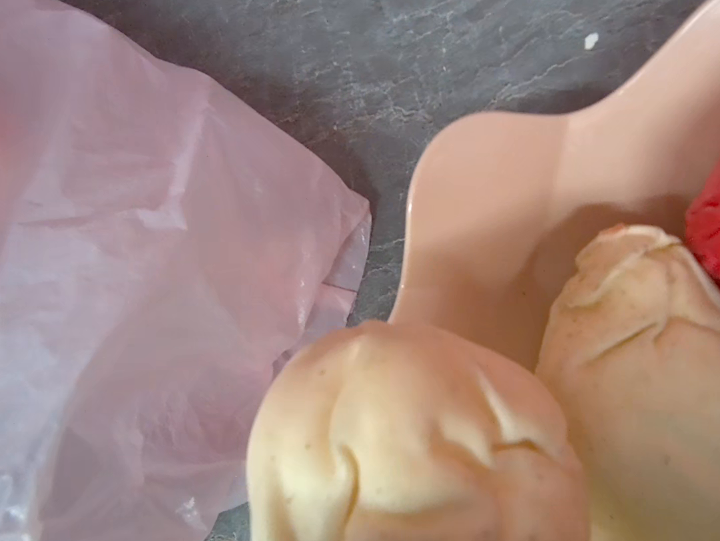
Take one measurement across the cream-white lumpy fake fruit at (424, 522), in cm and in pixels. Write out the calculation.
Physical size: about 5.3 cm
Edge pixels: (251, 522), (588, 522)
Size in pixels = 588 - 251 = 337 px
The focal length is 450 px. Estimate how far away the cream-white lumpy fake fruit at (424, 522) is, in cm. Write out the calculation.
Depth = focal length * physical size / size in pixels = 450 * 5.3 / 337 = 7.1 cm
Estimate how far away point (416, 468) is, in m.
0.068
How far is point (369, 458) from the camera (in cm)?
6.9
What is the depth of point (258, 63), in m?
0.245
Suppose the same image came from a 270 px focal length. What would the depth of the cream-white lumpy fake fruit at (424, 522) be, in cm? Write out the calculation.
Depth = focal length * physical size / size in pixels = 270 * 5.3 / 337 = 4.2 cm
